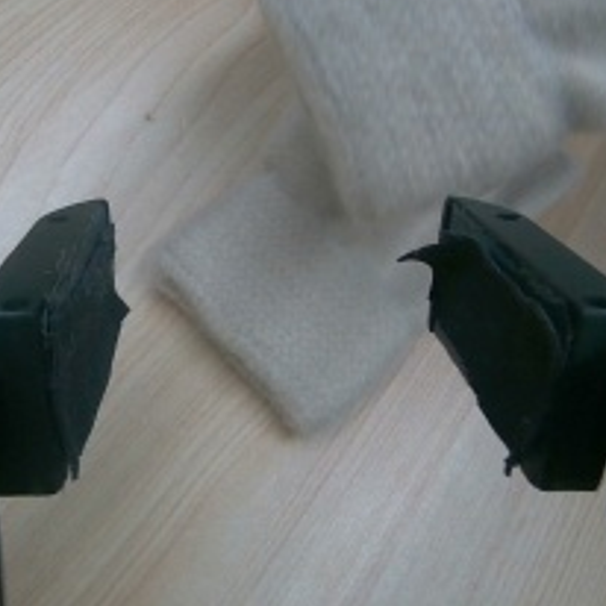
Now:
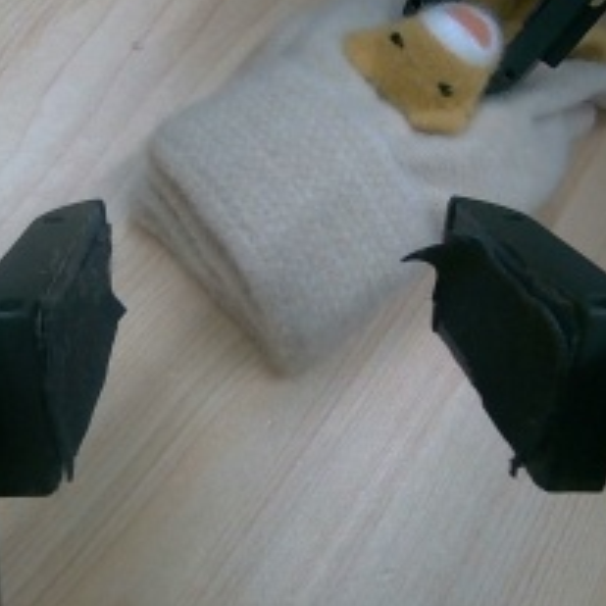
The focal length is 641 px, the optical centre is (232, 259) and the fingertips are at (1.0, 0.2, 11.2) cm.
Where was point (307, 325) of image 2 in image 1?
[314, 386]
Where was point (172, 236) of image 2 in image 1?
[189, 304]
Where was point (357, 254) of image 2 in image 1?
[361, 322]
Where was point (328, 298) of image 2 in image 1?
[334, 362]
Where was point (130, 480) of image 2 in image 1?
[146, 534]
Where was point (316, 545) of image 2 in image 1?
[321, 598]
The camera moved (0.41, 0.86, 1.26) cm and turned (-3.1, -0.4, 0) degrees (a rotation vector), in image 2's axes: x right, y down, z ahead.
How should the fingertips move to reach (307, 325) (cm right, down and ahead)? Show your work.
Same point in image 1: (314, 386)
Lens distortion: small
Without the rotation = (314, 386) rotated by (3.1, 0.4, 0) degrees = (318, 350)
Disparity in y = 350 − 325 = 25 px
Pixels from centre = 350 − 259 = 91 px
Depth = (focal length × move down − pixels from centre × move ahead) / disparity = (641 × 0.86 − 91 × 1.26) / 25 = (551.26 − 114.66) / 25 = 436.6 / 25 = 17.5 cm
Right of the camera = (x − centre x) × depth / focal length = (307 − 232) × 17.5 / 641 = 2.0 cm
Down from the camera = (y − centre y) × depth / focal length = (325 − 259) × 17.5 / 641 = 1.8 cm
Offset = (right, down, depth) − fingertips = (2.0, 1.8, 17.5) − (1.0, 0.2, 11.2) = (1.0, 1.6, 6.3) cm
Would the fingertips close on that exact spot? no
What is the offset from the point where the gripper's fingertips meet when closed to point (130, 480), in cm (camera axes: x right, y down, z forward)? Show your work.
Same point in image 1: (146, 534)
Lens distortion: small
Without the rotation = (146, 534) rotated by (3.1, 0.4, 0) degrees = (152, 494)
Disparity in x = 152 − 130 = 22 px
Pixels from centre = 152 − 232 = -80 px
Depth = (focal length × move right − pixels from centre × move ahead) / disparity = (641 × 0.41 − (-80) × 1.26) / 22 = (262.81 − (-100.8)) / 22 = 363.61 / 22 = 16.5 cm
Right of the camera = (x − centre x) × depth / focal length = (130 − 232) × 16.5 / 641 = -2.6 cm
Down from the camera = (y − centre y) × depth / focal length = (480 − 259) × 16.5 / 641 = 5.7 cm
Offset = (right, down, depth) − fingertips = (-2.6, 5.7, 16.5) − (1.0, 0.2, 11.2) = (-3.6, 5.5, 5.3) cm
Would the fingertips close on that exact spot? no
